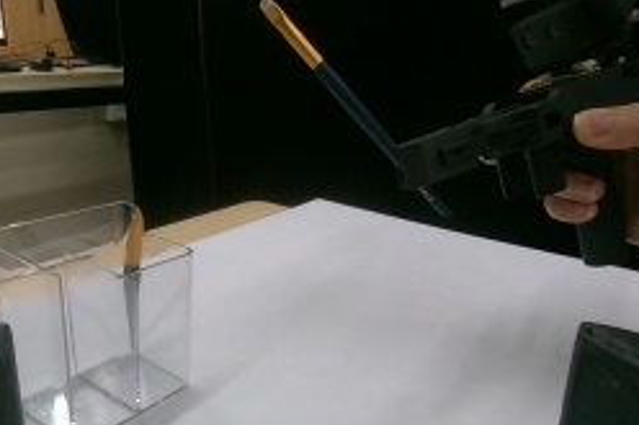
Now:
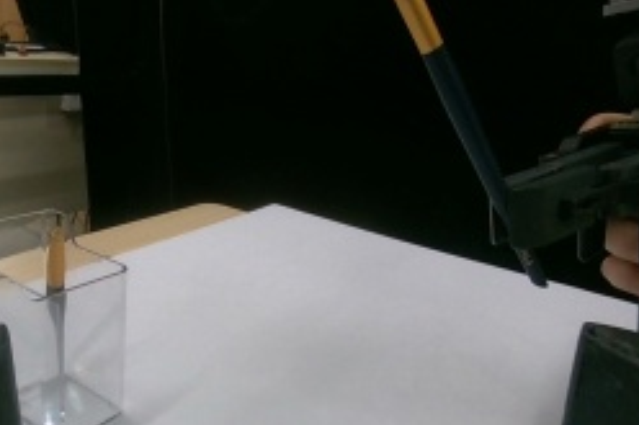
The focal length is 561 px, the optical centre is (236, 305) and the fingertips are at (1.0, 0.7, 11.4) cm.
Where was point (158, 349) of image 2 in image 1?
[220, 327]
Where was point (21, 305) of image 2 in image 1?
[104, 282]
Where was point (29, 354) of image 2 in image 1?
[109, 328]
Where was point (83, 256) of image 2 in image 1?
[153, 242]
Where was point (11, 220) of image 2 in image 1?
[85, 212]
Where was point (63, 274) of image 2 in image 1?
[140, 253]
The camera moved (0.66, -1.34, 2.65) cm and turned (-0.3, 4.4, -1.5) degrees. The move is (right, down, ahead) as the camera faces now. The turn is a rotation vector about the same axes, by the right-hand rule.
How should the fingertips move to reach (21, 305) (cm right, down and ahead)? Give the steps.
In image 1: (104, 282)
Lens distortion: small
Without the rotation = (104, 282) rotated by (0.3, -4.4, 1.5) degrees = (58, 274)
Parallax in x = 58 − 21 = 37 px
Pixels from centre = 58 − 236 = -178 px
Depth = (focal length × move right − pixels from centre × move ahead) ÷ parallax = (561 × 0.66 − (-178) × 2.65) ÷ 37 = (370.26 − (-471.7)) ÷ 37 = 841.96 ÷ 37 = 22.8 cm
Right of the camera = (x − centre x) × depth ÷ focal length = (21 − 236) × 22.8 ÷ 561 = -8.7 cm
Down from the camera = (y − centre y) × depth ÷ focal length = (305 − 305) × 22.8 ÷ 561 = 0.0 cm
From the fingertips = (right, down, depth) − fingertips = (-8.7, 0.0, 22.8) − (1.0, 0.7, 11.4) = (-9.7, -0.7, 11.4) cm
Between the fingers? no
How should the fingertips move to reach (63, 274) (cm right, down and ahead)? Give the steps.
In image 1: (140, 253)
Lens distortion: small
Without the rotation = (140, 253) rotated by (0.3, -4.4, 1.5) degrees = (96, 246)
Parallax in x = 96 − 63 = 33 px
Pixels from centre = 96 − 236 = -140 px
Depth = (focal length × move right − pixels from centre × move ahead) ÷ parallax = (561 × 0.66 − (-140) × 2.65) ÷ 33 = (370.26 − (-371)) ÷ 33 = 741.26 ÷ 33 = 22.5 cm
Right of the camera = (x − centre x) × depth ÷ focal length = (63 − 236) × 22.5 ÷ 561 = -6.9 cm
Down from the camera = (y − centre y) × depth ÷ focal length = (274 − 305) × 22.5 ÷ 561 = -1.2 cm
From the fingertips = (right, down, depth) − fingertips = (-6.9, -1.2, 22.5) − (1.0, 0.7, 11.4) = (-7.9, -1.9, 11.1) cm
Between the fingers? no
